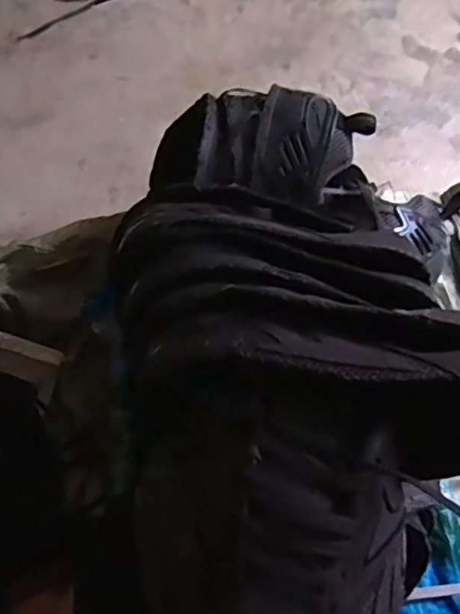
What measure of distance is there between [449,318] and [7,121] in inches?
34.04

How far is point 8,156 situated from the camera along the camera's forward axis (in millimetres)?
941

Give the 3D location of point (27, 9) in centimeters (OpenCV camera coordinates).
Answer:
(-35.9, -52.0, 106.9)

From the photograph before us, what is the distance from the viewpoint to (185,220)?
0.425 meters

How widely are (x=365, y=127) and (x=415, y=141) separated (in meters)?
0.544

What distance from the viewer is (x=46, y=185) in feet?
3.019

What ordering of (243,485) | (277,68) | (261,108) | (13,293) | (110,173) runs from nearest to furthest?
(243,485) → (261,108) → (13,293) → (110,173) → (277,68)

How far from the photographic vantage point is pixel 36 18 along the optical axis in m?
1.069

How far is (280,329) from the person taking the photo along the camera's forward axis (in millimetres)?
337

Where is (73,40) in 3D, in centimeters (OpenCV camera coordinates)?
(-27.6, -46.3, 106.2)

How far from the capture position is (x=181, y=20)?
110.8 centimetres

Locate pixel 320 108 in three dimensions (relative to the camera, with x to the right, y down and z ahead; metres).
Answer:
(0.079, -0.172, 0.540)

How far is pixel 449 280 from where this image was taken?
865 millimetres

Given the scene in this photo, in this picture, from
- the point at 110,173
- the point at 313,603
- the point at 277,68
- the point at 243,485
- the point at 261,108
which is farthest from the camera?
the point at 277,68

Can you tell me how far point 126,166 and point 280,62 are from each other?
353 mm

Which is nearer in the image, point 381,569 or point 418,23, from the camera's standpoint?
point 381,569

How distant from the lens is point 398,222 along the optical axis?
1.757 ft

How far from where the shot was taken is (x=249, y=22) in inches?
44.48

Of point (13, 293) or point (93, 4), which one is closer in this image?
point (13, 293)

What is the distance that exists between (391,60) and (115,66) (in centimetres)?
49.3

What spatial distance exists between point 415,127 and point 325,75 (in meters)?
0.179

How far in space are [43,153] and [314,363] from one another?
782mm

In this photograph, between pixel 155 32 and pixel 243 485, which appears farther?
pixel 155 32
